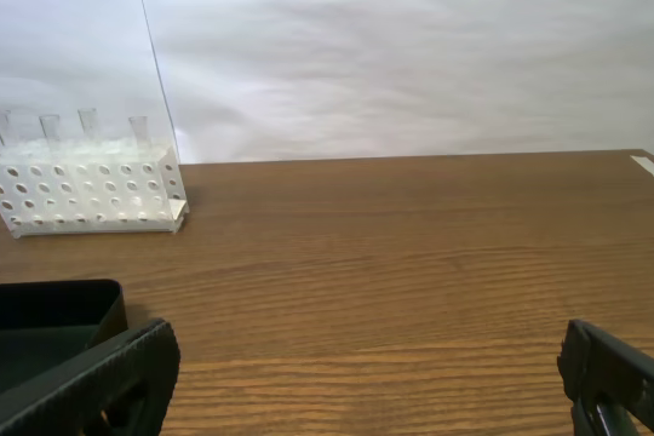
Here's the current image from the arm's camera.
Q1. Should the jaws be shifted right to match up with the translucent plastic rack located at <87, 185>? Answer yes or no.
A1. no

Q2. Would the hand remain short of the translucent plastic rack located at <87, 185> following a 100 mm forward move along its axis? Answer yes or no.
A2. yes

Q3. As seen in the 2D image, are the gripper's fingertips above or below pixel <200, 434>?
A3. The gripper's fingertips appear above pixel <200, 434> in the 2D image.

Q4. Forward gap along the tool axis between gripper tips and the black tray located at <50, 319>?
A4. 13.4 cm in the pointing direction.

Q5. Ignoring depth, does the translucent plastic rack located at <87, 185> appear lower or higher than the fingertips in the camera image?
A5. In the camera image, the translucent plastic rack located at <87, 185> appears higher than the fingertips.

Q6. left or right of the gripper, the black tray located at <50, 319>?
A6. Confirmed: left.

